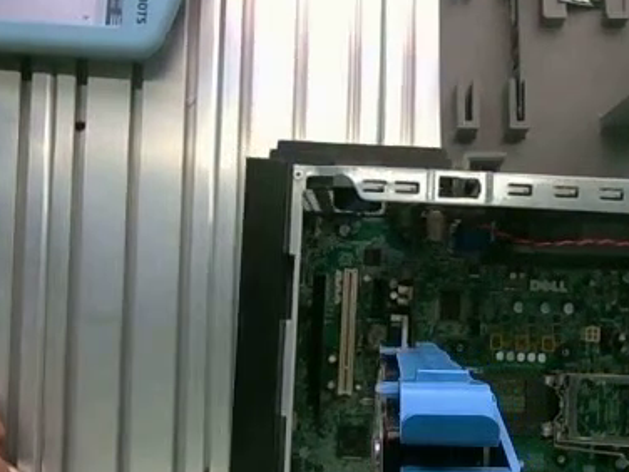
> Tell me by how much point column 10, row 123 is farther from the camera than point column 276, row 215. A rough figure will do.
Around 20 centimetres
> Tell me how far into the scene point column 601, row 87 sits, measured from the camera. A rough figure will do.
Around 48 centimetres
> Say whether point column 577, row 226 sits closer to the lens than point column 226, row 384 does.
Yes
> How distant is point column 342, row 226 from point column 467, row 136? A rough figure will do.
Around 11 centimetres
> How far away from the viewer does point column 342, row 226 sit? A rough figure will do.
Around 47 centimetres
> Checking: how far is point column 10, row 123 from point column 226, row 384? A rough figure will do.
Around 25 centimetres
